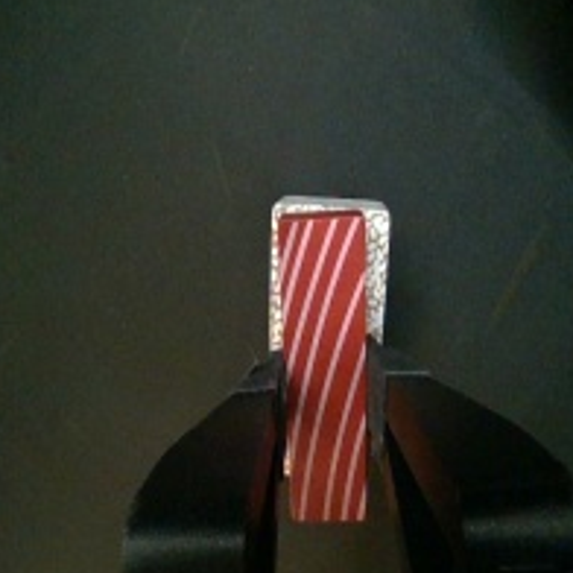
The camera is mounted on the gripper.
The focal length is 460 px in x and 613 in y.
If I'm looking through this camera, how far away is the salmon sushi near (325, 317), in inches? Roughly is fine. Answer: 5 in
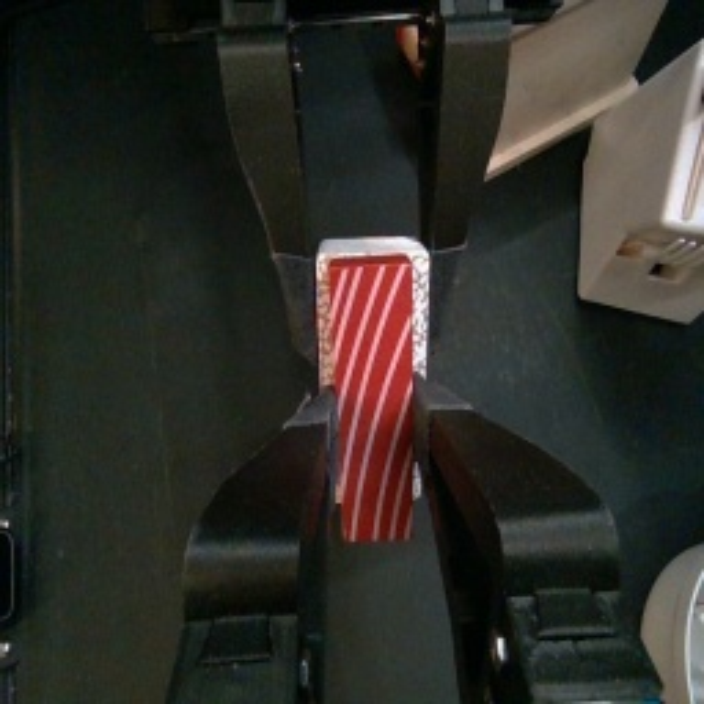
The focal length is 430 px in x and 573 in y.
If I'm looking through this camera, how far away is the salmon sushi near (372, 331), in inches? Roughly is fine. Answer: 5 in
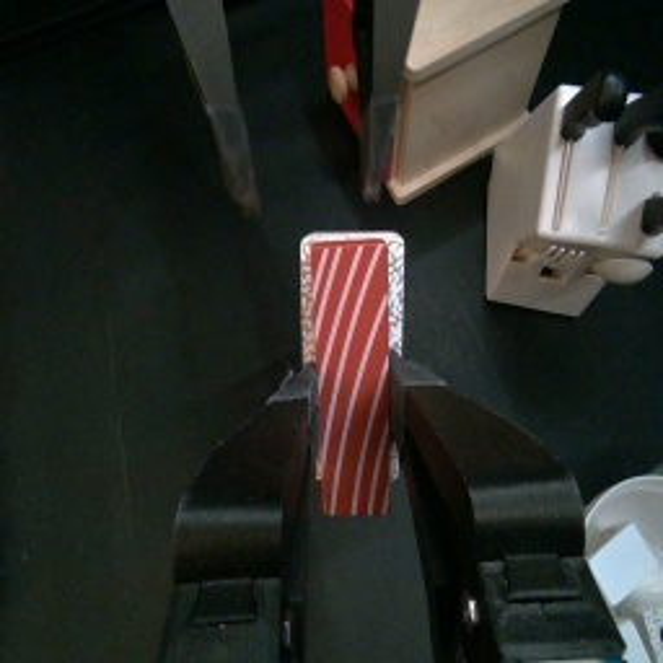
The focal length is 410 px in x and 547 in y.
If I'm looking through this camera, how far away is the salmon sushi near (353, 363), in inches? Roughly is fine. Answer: 5 in
